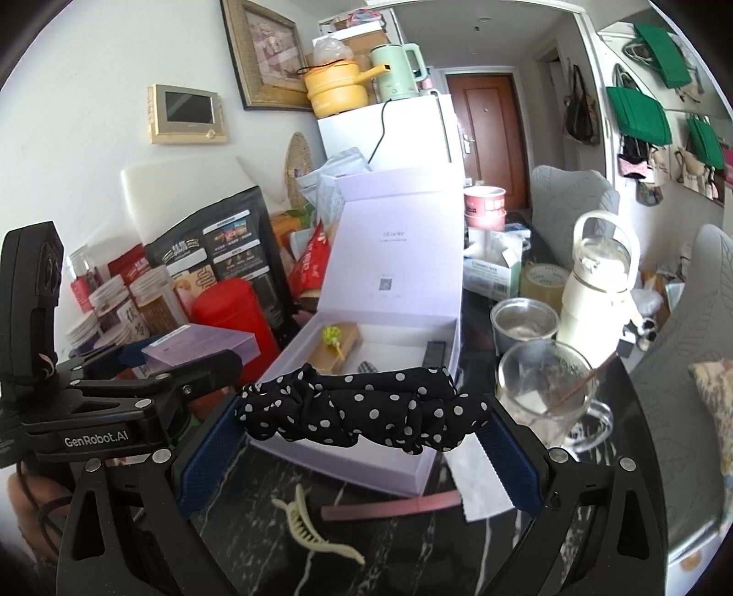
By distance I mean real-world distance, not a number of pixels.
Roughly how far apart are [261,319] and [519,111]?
3832mm

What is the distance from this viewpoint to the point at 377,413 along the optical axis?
0.09m

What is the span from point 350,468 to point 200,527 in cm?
20.4

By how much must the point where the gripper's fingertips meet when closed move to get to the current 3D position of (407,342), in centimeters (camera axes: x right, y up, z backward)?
(6.8, -0.7, -28.2)

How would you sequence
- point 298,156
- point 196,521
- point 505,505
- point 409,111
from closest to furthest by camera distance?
point 505,505, point 196,521, point 298,156, point 409,111

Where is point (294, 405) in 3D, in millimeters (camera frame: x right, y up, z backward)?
(-23, -32, -93)

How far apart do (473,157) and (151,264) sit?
3.89 meters

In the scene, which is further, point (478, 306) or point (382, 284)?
point (478, 306)

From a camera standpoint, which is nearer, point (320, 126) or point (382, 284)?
point (382, 284)

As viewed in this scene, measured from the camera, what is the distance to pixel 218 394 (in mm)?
340

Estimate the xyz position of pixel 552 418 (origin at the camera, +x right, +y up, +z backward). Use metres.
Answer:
(0.134, -0.073, -0.153)

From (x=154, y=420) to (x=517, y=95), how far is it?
400.3cm

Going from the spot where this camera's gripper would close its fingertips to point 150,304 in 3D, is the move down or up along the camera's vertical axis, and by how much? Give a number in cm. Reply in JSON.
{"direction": "up", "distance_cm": 4.7}

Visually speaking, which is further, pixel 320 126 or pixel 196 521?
pixel 320 126

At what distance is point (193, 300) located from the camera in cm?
41.0

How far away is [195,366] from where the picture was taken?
0.12 m

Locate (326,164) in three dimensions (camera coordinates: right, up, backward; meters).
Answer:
(-0.079, 0.350, -0.598)

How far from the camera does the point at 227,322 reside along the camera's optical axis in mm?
353

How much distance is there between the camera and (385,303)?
40.5 centimetres

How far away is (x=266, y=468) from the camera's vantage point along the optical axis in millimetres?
285

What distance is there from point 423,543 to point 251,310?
355 mm

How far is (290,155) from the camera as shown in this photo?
23.97 inches

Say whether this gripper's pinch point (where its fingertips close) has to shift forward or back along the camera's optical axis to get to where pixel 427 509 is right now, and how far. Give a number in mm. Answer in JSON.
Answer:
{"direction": "forward", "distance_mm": 79}

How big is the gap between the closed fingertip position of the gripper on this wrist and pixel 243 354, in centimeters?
7.4

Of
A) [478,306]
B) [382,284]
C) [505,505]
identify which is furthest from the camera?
[478,306]

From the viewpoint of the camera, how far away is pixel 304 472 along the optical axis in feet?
0.91

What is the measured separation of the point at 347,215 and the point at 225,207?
219 millimetres
